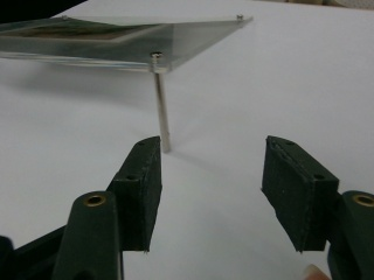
Question: What depth does the camera see point column 229, row 186 at?
1) 33.3 centimetres
2) 16.1 centimetres
Answer: 2) 16.1 centimetres

Question: From the camera's point of view, which is nearer: point column 23, row 75 or point column 303, row 67?
1) point column 303, row 67
2) point column 23, row 75
Answer: 1) point column 303, row 67

Question: Find out if point column 346, row 104 is farther than 30 centimetres from the camera
1) Yes
2) No
Answer: 2) No

